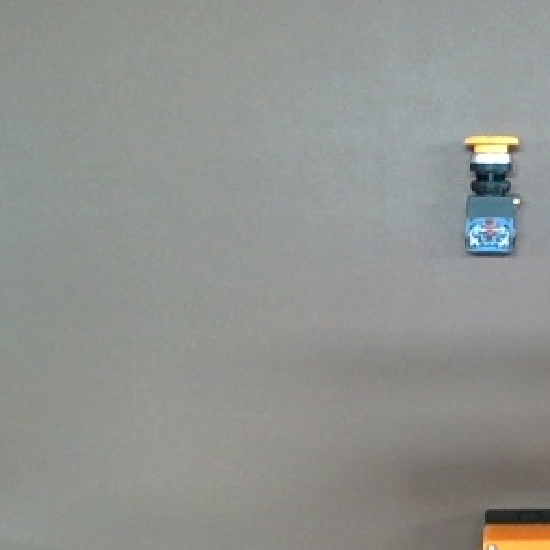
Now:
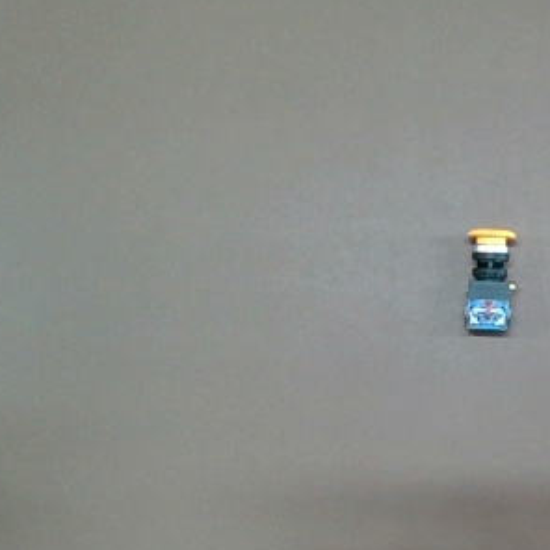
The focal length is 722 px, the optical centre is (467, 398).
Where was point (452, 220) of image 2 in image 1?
[446, 124]
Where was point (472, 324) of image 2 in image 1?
[473, 246]
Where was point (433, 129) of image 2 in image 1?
[420, 15]
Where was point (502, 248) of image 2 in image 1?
[504, 156]
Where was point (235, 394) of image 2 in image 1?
[221, 331]
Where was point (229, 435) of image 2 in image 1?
[219, 375]
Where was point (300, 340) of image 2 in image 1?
[286, 270]
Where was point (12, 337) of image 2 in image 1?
out of view
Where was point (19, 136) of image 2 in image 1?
out of view
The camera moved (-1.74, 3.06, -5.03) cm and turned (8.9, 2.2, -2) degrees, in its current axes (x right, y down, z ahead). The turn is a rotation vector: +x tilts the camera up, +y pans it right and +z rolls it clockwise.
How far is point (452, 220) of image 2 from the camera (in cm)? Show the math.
In image 1: (446, 124)
Lens distortion: small
Corrected for the turn = (446, 124) rotated by (-8.9, -2.2, 2) degrees = (427, 245)
Disparity in x = 427 - 452 = -25 px
Pixels from centre = 427 - 467 = -40 px
Depth = (focal length * move right - pixels from centre * move ahead) / disparity = (722 * (-1.74) - (-40) * (-5.03)) / (-25) = (-1256.28 - 201.2) / (-25) = -1457.48 / (-25) = 58.3 cm
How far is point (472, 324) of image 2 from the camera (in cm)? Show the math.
In image 1: (473, 246)
Lens distortion: small
Corrected for the turn = (473, 246) rotated by (-8.9, -2.2, 2) degrees = (449, 360)
Disparity in y = 360 - 324 = 36 px
Pixels from centre = 360 - 398 = -38 px
Depth = (focal length * move down - pixels from centre * move ahead) / disparity = (722 * 3.06 - (-38) * (-5.03)) / 36 = (2209.32 - 191.14) / 36 = 2018.18 / 36 = 56.1 cm
